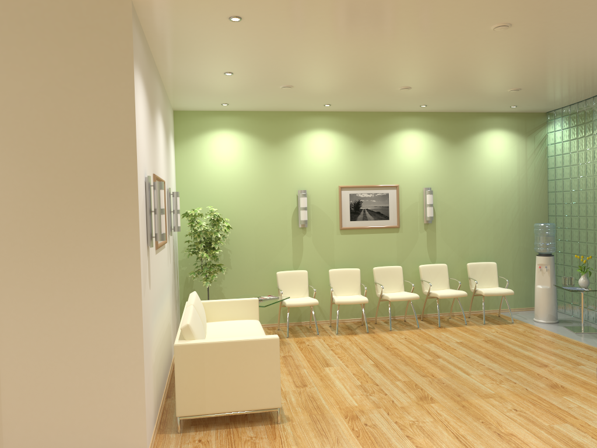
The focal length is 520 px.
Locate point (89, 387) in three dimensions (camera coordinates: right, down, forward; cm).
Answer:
(-150, 117, 372)

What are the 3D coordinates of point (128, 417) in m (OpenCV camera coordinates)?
(-1.24, 1.41, 3.76)

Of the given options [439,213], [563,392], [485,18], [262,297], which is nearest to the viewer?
[485,18]

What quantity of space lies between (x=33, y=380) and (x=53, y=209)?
1215mm

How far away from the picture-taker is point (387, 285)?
813 centimetres

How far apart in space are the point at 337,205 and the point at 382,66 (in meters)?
2.96

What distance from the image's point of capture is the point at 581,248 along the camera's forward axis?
26.1ft

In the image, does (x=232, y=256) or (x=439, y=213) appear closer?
(x=232, y=256)

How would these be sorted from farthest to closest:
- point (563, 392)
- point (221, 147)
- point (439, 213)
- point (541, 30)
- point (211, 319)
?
point (439, 213) > point (221, 147) > point (211, 319) > point (563, 392) > point (541, 30)

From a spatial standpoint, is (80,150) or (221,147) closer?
(80,150)

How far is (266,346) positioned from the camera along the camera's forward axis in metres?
4.35

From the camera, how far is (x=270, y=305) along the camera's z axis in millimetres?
8060

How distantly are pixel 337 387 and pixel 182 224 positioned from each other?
3729 millimetres

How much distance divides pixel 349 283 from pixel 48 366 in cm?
503

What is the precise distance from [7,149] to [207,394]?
7.90ft

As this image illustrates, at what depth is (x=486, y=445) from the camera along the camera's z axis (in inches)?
153

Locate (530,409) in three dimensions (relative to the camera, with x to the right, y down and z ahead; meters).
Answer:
(2.05, 1.64, 4.57)

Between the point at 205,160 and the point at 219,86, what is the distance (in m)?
1.71

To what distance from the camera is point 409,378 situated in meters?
5.46

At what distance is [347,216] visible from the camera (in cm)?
823

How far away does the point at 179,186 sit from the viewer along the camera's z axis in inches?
307

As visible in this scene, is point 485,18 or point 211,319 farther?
point 211,319

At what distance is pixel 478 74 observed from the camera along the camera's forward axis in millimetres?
6084
